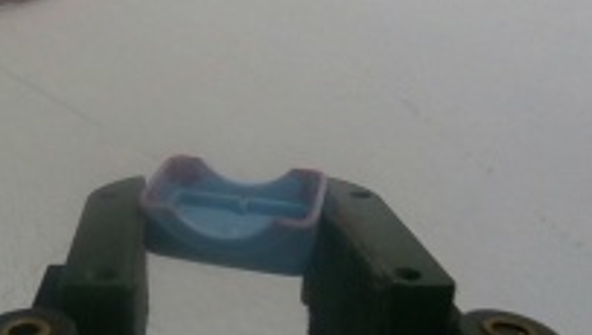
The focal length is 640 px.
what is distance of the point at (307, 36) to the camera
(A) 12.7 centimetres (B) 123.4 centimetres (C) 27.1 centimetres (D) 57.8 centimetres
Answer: C
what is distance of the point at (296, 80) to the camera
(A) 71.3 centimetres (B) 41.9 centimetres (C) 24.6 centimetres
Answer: C
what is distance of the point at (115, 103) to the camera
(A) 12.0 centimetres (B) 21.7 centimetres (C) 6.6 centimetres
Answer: B
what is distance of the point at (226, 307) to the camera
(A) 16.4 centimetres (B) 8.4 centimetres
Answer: A
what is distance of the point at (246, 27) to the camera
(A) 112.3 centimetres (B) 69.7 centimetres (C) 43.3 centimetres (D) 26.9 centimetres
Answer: D
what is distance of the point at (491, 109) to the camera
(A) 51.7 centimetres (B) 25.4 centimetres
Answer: B
